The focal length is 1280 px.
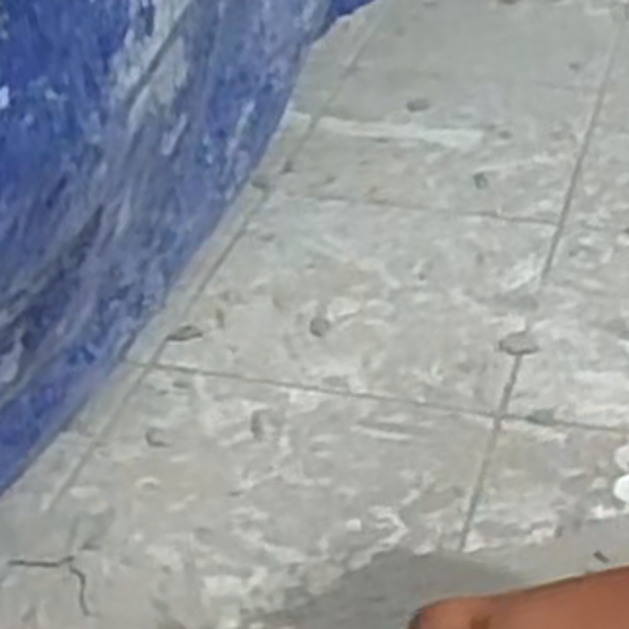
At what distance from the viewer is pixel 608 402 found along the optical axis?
102.2cm

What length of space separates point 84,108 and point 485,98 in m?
0.942

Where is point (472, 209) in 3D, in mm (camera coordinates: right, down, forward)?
(161, -106, 1297)

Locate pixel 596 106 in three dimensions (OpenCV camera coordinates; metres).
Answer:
(0.323, -0.238, 1.454)

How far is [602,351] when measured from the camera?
108.1 cm

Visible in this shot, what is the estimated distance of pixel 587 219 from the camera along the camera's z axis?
125.8cm

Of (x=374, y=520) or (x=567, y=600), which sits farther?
(x=374, y=520)

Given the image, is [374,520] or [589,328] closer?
[374,520]

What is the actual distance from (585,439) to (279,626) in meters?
0.293

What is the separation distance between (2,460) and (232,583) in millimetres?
176

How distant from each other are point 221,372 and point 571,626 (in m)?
0.739

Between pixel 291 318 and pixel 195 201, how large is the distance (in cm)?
15.8

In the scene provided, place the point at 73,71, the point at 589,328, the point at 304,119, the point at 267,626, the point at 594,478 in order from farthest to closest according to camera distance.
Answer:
the point at 304,119
the point at 589,328
the point at 594,478
the point at 267,626
the point at 73,71

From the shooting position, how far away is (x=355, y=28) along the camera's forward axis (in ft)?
5.478

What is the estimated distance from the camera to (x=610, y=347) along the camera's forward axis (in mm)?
1086

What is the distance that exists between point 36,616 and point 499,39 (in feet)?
3.415

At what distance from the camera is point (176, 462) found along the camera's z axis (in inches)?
39.13

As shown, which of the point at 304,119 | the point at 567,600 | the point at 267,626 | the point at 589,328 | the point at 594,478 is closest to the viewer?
the point at 567,600

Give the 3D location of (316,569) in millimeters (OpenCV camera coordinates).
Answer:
(1, 179, 888)

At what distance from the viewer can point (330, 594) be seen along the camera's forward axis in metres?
0.864

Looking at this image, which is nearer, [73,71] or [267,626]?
[73,71]

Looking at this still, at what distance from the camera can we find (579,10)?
1.718m

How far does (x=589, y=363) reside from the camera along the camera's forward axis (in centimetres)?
106.8
